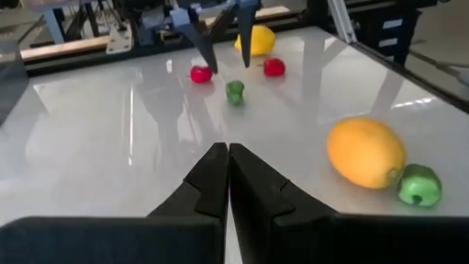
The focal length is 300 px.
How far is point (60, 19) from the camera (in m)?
1.568
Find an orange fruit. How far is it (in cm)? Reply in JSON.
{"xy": [364, 145], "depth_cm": 24.8}
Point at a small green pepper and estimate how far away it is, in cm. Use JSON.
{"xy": [234, 86], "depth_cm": 40.0}
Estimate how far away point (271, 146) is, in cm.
33.0
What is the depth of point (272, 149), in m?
0.326
